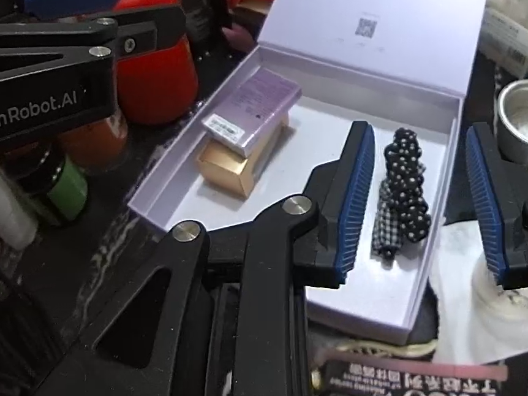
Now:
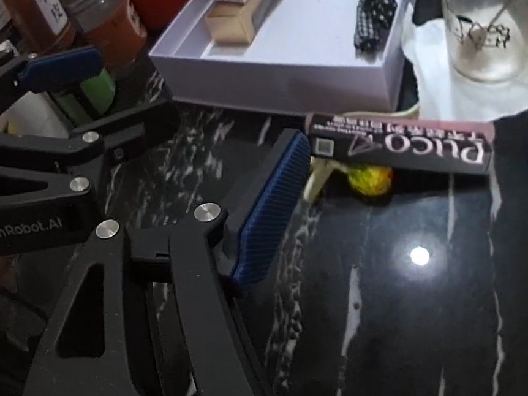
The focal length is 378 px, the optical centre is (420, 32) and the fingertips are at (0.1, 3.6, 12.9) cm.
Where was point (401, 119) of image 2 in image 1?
[418, 364]
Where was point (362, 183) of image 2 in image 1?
out of view
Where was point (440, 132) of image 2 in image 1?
[456, 382]
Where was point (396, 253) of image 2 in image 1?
out of view
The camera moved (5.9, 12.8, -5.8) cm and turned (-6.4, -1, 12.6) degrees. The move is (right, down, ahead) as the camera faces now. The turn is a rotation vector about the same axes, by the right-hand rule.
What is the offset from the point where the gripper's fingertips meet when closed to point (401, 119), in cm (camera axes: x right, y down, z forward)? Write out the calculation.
Same point in image 1: (418, 364)
Lens distortion: too large to triangulate
Depth by eye ≈ 25.4 cm
Right of the camera ≈ -1.3 cm
Down from the camera ≈ 6.0 cm
From the fingertips = (right, down, depth) − fingertips = (-1.3, 6.0, 25.4) − (0.1, 3.6, 12.9) = (-1.4, 2.4, 12.5) cm
Between the fingers? no
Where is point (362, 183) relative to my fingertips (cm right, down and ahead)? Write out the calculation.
Same point in image 1: out of view, so can't triangulate
Depth by eye ≈ 22.3 cm
Right of the camera ≈ -3.7 cm
Down from the camera ≈ 9.5 cm
From the fingertips = (right, down, depth) − fingertips = (-3.7, 9.5, 22.3) − (0.1, 3.6, 12.9) = (-3.8, 5.9, 9.4) cm
Between the fingers? no
